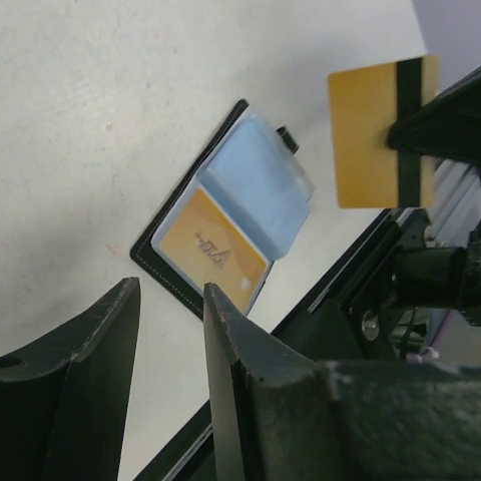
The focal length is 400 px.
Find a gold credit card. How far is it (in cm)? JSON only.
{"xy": [382, 177], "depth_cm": 23.4}
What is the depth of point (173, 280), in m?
0.256
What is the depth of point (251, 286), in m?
0.292
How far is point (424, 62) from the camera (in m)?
0.198
